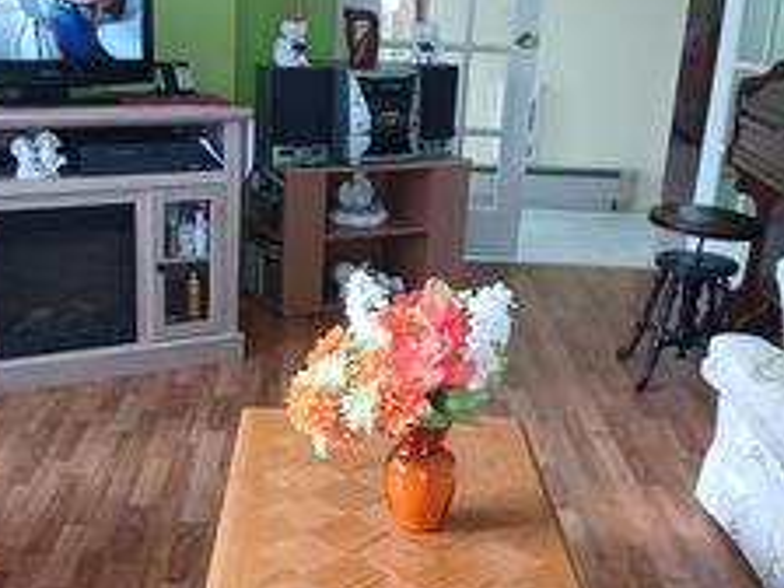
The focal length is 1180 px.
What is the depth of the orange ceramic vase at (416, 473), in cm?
185.3
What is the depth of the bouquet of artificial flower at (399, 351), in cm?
178.8
